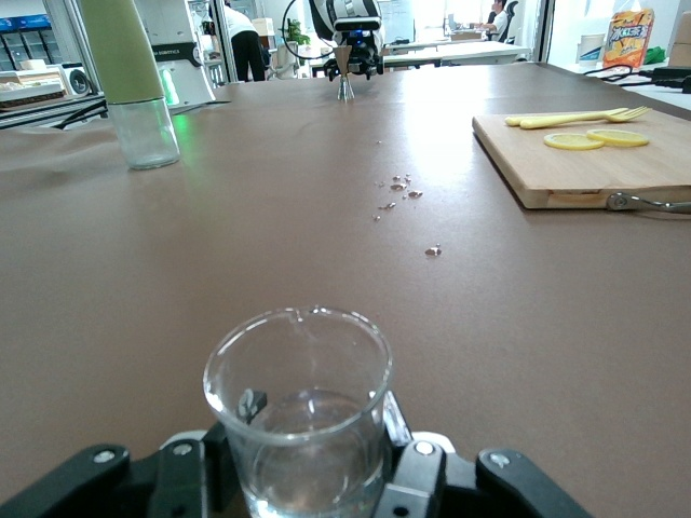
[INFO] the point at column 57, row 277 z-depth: 29.4 cm
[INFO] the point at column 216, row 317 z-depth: 23.5 cm
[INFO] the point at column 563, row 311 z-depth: 21.6 cm
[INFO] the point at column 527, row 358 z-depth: 18.8 cm
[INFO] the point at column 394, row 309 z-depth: 22.9 cm
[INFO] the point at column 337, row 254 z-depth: 29.3 cm
